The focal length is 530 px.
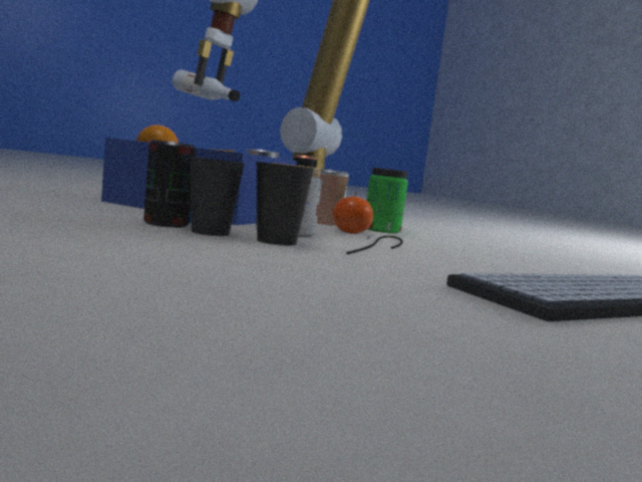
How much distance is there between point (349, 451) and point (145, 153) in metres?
0.844

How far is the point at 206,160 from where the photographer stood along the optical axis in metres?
0.712

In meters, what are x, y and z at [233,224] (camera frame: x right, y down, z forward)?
(-0.147, -0.028, 0.888)

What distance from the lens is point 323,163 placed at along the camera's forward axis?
133.9 cm

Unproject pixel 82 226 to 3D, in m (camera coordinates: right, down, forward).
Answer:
(-0.307, -0.019, 0.683)

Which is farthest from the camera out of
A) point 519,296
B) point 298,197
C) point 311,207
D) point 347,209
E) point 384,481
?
point 347,209

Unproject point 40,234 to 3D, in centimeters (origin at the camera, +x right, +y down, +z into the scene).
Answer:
(-31.3, -0.7, 59.2)

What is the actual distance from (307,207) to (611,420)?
1.946 feet

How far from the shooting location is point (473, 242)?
1.083 meters

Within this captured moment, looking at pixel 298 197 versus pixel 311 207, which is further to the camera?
pixel 311 207

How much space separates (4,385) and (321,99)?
1134 millimetres

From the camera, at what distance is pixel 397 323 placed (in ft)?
1.325

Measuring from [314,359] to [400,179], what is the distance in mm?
780

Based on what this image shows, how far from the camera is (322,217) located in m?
1.070

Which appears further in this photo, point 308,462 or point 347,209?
point 347,209

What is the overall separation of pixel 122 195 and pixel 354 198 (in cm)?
42.7

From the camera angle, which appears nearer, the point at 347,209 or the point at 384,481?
the point at 384,481

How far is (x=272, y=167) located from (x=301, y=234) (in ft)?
0.508

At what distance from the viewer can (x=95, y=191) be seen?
1.198 m

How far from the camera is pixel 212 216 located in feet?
2.395

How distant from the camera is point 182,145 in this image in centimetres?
75.4

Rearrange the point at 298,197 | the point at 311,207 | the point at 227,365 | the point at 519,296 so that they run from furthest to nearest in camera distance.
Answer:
the point at 311,207 → the point at 298,197 → the point at 519,296 → the point at 227,365

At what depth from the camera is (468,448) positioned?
224 millimetres
